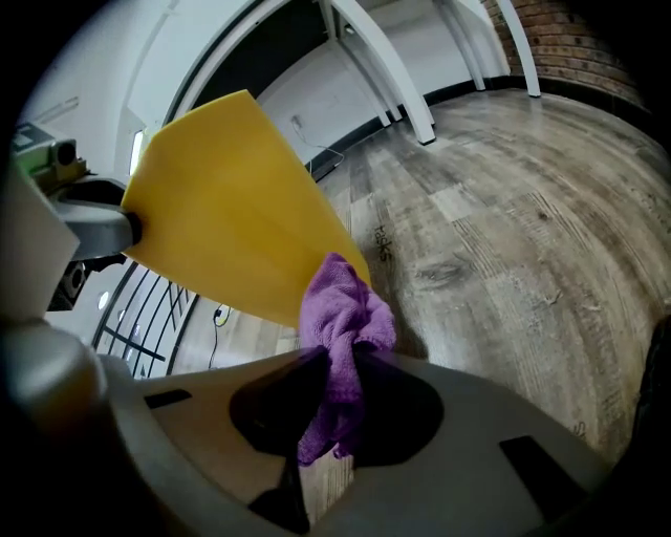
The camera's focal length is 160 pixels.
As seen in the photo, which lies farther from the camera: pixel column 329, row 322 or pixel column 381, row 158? pixel column 381, row 158
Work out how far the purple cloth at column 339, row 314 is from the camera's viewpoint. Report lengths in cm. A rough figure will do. 11
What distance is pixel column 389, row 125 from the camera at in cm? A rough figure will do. 86
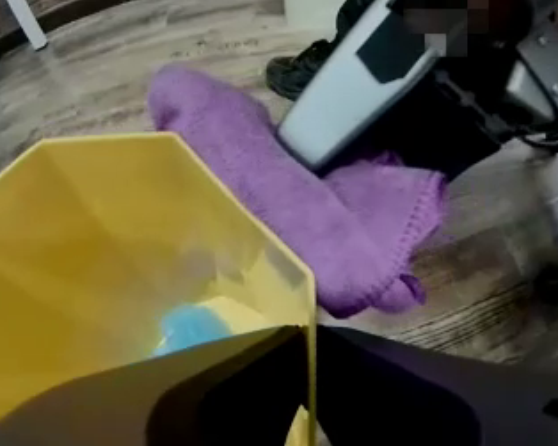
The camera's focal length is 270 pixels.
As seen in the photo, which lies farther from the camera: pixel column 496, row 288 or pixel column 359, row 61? pixel column 496, row 288
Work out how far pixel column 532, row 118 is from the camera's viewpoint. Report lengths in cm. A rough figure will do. 9
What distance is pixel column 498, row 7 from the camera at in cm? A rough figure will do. 7
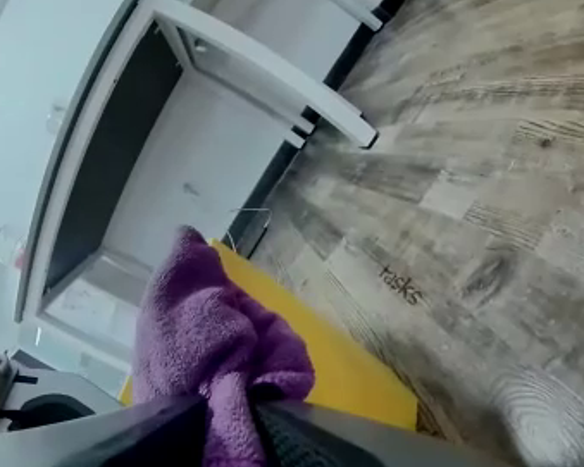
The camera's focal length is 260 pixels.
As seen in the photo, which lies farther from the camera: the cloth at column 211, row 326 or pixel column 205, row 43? pixel column 205, row 43
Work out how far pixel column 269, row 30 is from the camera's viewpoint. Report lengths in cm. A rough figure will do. 120
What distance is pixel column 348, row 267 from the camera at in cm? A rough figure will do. 54
